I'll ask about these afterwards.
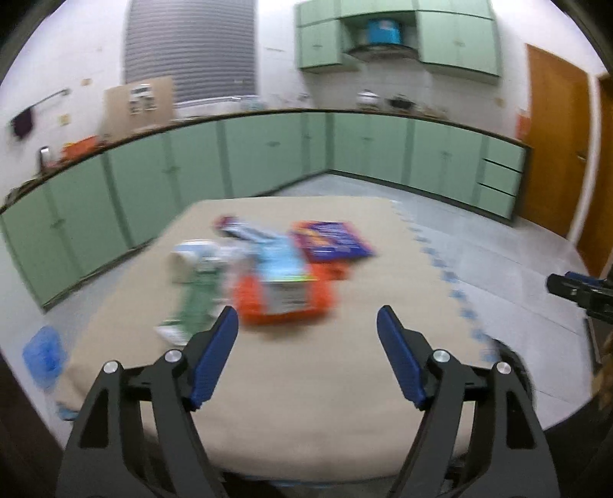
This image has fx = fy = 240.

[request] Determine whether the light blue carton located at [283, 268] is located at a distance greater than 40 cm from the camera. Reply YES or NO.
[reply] NO
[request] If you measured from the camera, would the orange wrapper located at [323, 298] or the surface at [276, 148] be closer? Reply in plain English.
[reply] Going with the orange wrapper located at [323, 298].
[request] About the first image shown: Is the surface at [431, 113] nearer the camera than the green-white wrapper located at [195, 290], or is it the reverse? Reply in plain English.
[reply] The green-white wrapper located at [195, 290] is nearer the lens.
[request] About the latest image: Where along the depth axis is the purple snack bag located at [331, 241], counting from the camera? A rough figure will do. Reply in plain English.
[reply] Approximately 36 cm.
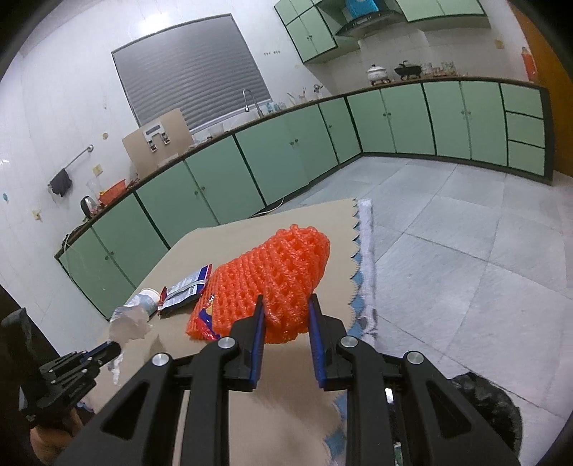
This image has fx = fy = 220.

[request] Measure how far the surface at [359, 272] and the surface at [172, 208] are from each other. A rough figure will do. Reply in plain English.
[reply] 153 cm or so.
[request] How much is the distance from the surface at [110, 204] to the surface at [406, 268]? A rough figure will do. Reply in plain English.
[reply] They're about 182 cm apart.
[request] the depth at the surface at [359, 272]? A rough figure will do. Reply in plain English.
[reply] Close to 26 cm.
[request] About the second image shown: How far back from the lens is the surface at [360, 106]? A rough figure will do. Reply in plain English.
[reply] 187 cm from the camera.
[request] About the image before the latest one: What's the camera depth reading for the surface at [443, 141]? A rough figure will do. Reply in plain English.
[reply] Looks like 167 cm.
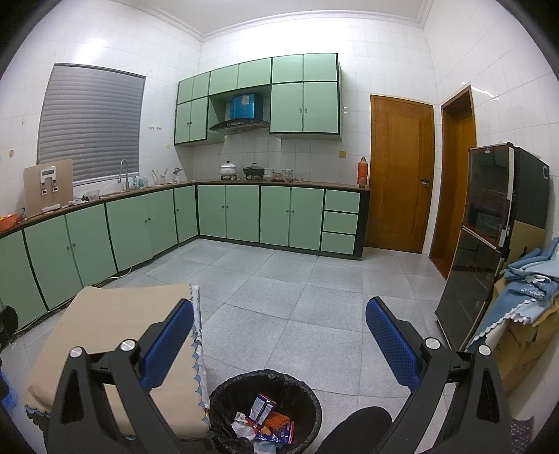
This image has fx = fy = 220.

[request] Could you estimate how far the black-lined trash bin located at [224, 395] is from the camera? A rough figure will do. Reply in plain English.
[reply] 52 cm from the camera.
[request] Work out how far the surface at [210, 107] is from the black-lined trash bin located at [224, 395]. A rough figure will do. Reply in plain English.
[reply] About 304 cm, straight-line.
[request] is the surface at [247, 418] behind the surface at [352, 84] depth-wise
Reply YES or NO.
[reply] NO
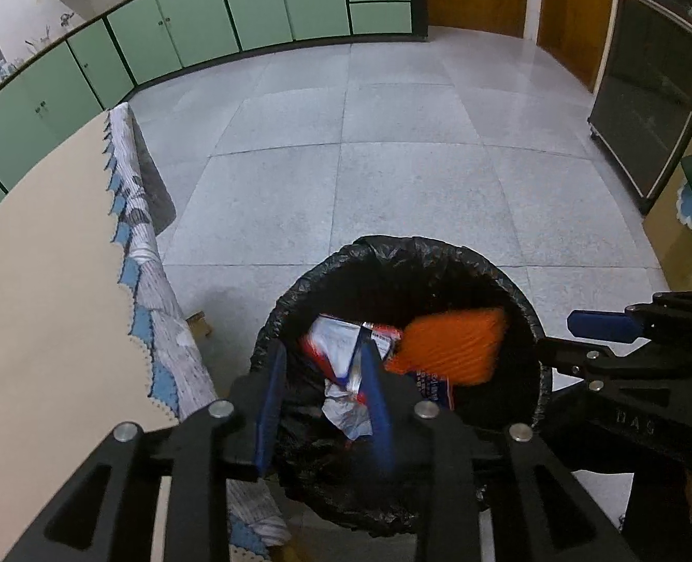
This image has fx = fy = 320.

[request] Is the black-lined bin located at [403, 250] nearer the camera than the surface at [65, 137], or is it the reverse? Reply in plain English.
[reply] That would be the black-lined bin located at [403, 250].
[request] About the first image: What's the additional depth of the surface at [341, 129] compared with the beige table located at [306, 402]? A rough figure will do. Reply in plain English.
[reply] It's 211 cm farther away.
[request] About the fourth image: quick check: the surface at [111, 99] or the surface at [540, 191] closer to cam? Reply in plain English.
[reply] The surface at [540, 191] sits closer.
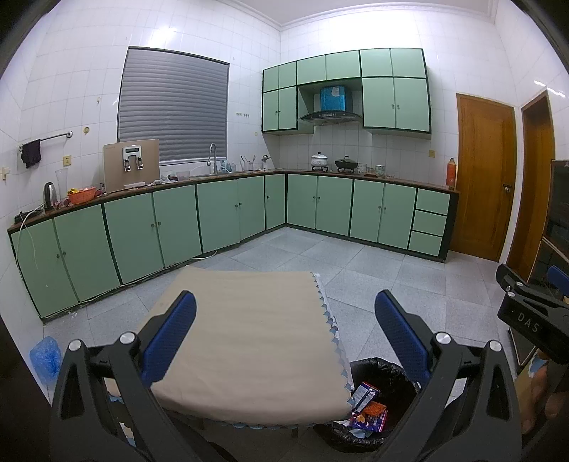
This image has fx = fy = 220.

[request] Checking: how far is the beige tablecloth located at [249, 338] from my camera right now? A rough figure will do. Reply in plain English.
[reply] I'd estimate 49 cm.
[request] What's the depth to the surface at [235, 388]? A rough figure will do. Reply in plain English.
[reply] Roughly 34 cm.
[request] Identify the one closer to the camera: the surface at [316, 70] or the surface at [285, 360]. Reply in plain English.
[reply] That would be the surface at [285, 360].
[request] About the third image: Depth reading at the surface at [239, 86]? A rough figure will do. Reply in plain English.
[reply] Roughly 216 cm.
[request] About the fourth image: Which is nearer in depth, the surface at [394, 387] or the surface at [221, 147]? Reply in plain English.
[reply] The surface at [394, 387] is nearer the lens.
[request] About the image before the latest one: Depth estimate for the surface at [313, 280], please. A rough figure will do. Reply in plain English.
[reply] Maybe 36 cm.
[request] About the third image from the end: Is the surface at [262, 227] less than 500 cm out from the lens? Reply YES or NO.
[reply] YES
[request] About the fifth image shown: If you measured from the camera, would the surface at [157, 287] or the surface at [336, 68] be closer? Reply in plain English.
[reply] The surface at [157, 287], by the look of it.
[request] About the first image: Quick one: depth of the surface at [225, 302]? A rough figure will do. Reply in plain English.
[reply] 27 cm, roughly.
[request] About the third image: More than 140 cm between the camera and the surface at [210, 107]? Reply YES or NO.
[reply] YES
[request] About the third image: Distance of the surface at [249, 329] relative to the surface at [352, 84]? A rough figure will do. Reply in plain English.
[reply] Estimated: 294 cm.
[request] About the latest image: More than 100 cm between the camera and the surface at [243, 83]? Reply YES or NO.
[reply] YES
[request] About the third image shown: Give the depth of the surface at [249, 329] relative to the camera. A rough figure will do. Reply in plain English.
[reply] About 122 cm from the camera.
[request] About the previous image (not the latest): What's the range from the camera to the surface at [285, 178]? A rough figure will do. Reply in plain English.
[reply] Approximately 90 cm.
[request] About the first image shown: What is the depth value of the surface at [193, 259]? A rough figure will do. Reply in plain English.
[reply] Depth: 31 cm.
